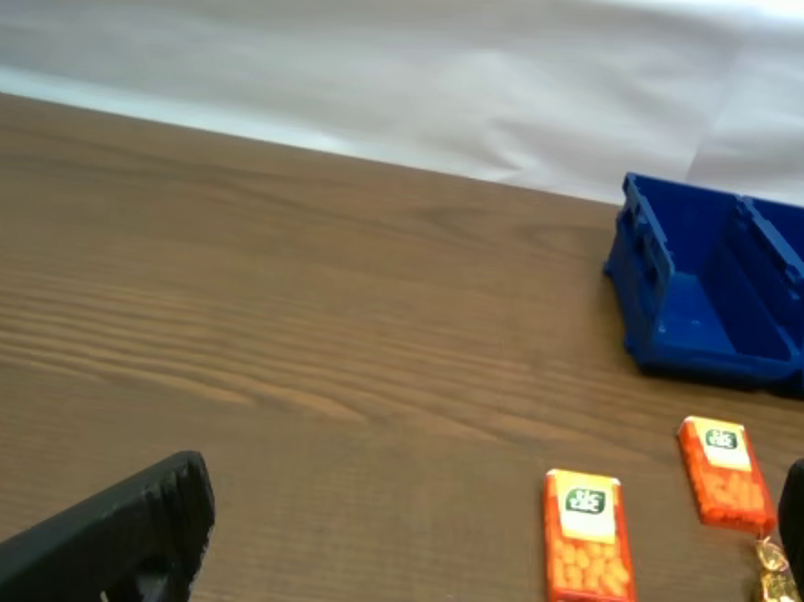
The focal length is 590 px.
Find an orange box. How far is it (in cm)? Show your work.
Pixel: (588, 546)
Opposite edges: (547, 537), (625, 534)
Span in pixels = sqrt((625 - 547)**2 + (537 - 534)**2) = 78 px
Actual span ~ 3.8 cm
Depth = focal length * actual span / span in pixels = 590 * 3.8 / 78 = 28.7 cm
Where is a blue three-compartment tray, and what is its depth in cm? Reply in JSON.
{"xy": [784, 295], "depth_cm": 38.2}
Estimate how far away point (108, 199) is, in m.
0.46
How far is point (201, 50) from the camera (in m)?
0.55
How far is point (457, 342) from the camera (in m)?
0.39
